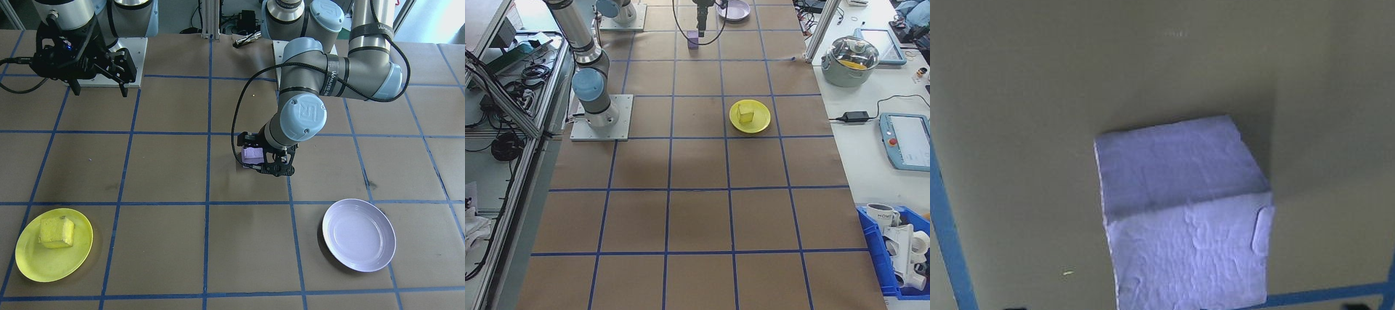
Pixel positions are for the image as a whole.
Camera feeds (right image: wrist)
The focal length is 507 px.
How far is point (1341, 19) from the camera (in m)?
0.21
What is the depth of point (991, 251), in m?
0.25
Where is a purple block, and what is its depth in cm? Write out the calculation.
Pixel: (1187, 233)
Opposite edges: (1106, 233), (1274, 208)
Size in pixels = √((1274 - 1106)² + (233 - 208)²) = 170 px
Actual size ≈ 5.9 cm
Depth = focal length × actual size / size in pixels = 507 × 5.9 / 170 = 17.6 cm
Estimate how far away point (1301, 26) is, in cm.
20.9
